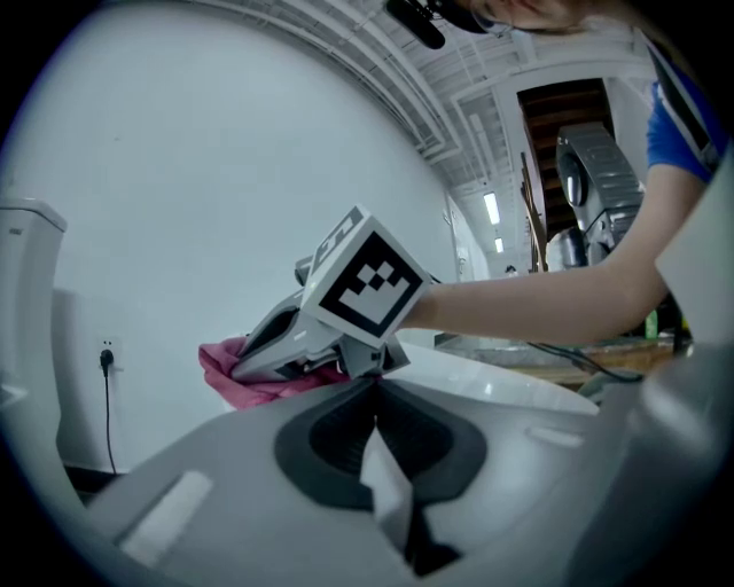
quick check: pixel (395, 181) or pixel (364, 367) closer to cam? pixel (364, 367)
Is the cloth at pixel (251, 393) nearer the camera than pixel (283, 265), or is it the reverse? cloth at pixel (251, 393)
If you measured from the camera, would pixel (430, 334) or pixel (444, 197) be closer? pixel (430, 334)
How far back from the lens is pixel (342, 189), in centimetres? 83.0
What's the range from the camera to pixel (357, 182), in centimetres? 92.9
